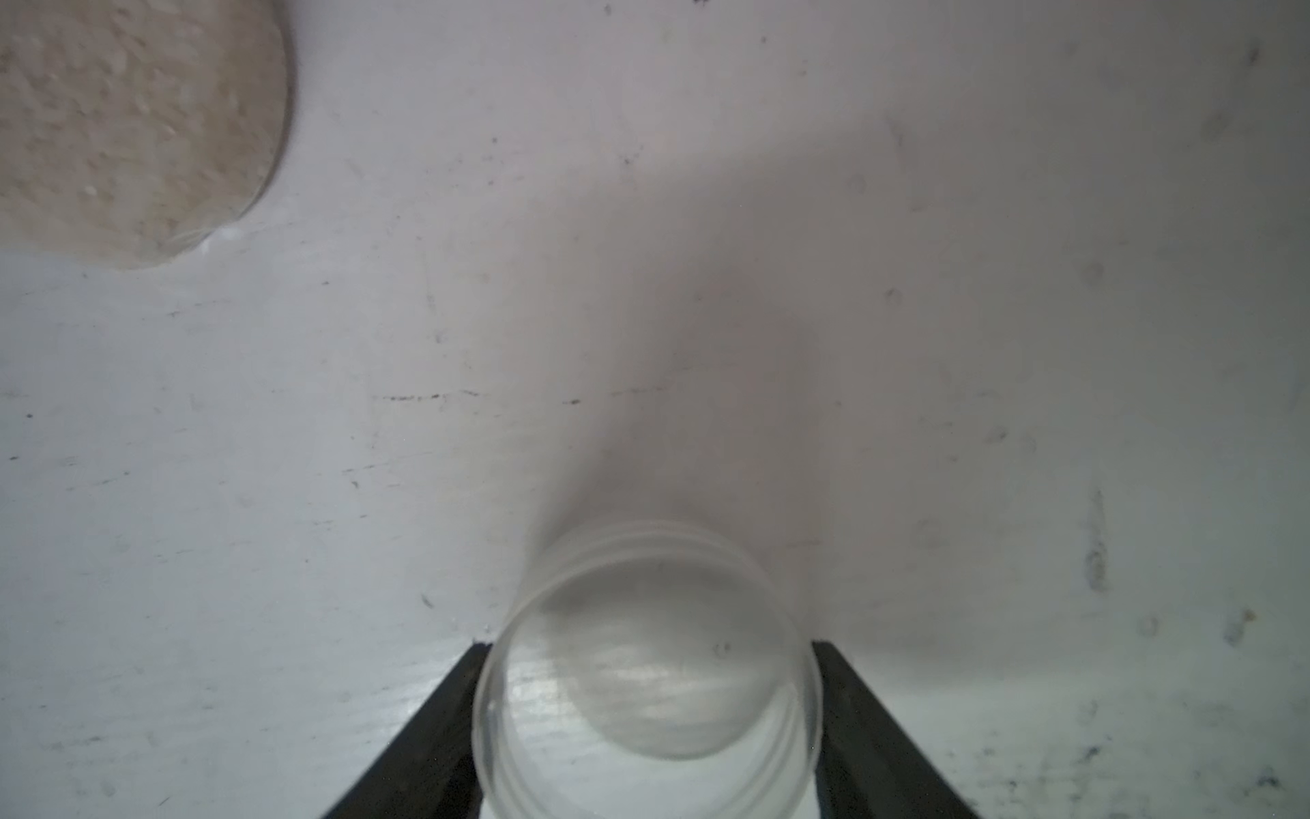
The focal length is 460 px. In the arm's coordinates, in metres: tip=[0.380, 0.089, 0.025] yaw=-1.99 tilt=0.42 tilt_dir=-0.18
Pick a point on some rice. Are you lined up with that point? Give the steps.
Rice: pixel (143, 89)
Where the gripper would land: (658, 640)
Gap right in the picture: about -0.091 m
Gap up in the picture: about 0.103 m
Picture right, in the arm's axes = (cos(yaw), sin(yaw)) = (cos(-1.99), sin(-1.99)) = (-0.407, -0.913)
Picture up, in the arm's axes = (-sin(yaw), cos(yaw)) = (0.913, -0.407)
Move = gap right * picture right + gap up * picture up = -0.091 * (-0.407, -0.913) + 0.103 * (0.913, -0.407) = (0.131, 0.041) m
Target = tip + move = (0.380, 0.089) + (0.131, 0.041) = (0.511, 0.130) m
Length of the move = sqrt(0.131^2 + 0.041^2) = 0.137 m
Lined up (within 0.02 m)? 0.137 >= 0.02, so no
